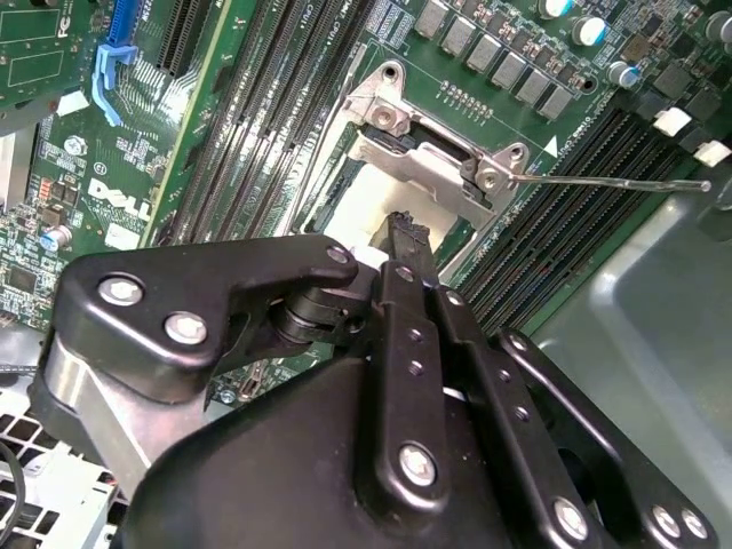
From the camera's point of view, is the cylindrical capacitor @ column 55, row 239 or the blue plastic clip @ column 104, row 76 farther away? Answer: The cylindrical capacitor
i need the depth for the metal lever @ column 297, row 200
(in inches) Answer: 7.2 in
